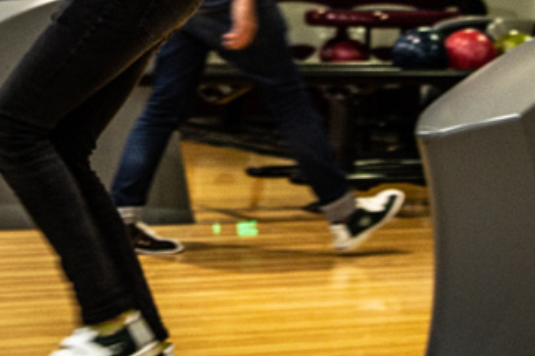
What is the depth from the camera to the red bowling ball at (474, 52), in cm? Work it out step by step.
Opposite edges: (445, 50), (497, 50)
Physical span across the line of sight ≈ 19.4 cm
Span in pixels = 497 - 445 = 52 px
Focal length ≈ 1490 px
Depth = focal length · physical span / span in pixels = 1490 · 19.4 / 52 = 555.9 cm
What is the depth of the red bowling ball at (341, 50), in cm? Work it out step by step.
Opposite edges: (319, 54), (370, 54)
Physical span across the line of sight ≈ 21.6 cm
Span in pixels = 370 - 319 = 51 px
Depth = focal length · physical span / span in pixels = 1490 · 21.6 / 51 = 631.1 cm
